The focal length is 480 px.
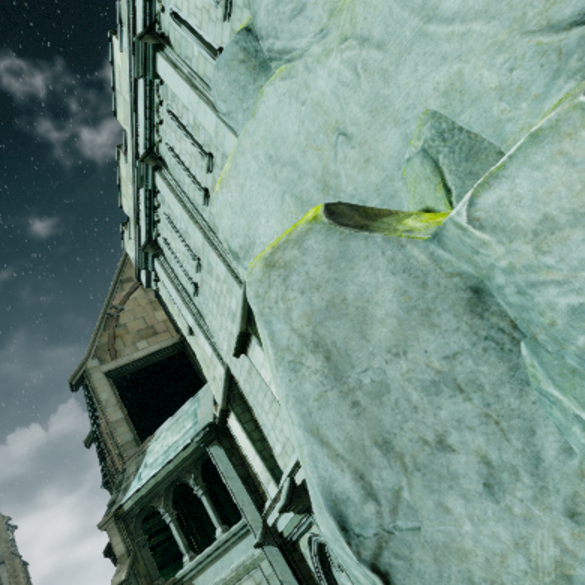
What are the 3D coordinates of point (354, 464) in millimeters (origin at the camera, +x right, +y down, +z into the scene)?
(329, 942, 2768)

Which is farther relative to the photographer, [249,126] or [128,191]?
[128,191]

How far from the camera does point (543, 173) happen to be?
2062mm

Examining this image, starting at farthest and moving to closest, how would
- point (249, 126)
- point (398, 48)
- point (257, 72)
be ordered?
point (257, 72) → point (249, 126) → point (398, 48)

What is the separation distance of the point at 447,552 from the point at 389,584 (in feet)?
1.24

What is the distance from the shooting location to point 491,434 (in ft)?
8.23

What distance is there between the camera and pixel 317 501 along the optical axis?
9.48 feet

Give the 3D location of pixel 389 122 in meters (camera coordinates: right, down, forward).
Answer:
(0.70, -1.26, 3.53)

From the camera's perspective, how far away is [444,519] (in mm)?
2571

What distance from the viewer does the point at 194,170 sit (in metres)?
10.9

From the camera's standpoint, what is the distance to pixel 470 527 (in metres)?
2.52

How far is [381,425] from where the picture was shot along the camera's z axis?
2.73 m

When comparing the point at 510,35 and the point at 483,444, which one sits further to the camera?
the point at 510,35

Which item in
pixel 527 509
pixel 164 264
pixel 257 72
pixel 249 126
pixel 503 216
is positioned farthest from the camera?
pixel 164 264

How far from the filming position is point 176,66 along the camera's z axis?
9509mm

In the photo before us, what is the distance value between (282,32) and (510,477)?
13.4 ft

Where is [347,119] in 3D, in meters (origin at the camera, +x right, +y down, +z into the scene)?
(0.43, -1.42, 3.87)

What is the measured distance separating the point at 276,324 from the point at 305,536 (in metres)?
10.4

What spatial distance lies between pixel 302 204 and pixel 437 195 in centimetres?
162

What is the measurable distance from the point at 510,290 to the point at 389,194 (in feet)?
4.84

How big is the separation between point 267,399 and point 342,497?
840 cm

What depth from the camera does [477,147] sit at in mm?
2970

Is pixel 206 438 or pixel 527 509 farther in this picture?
pixel 206 438
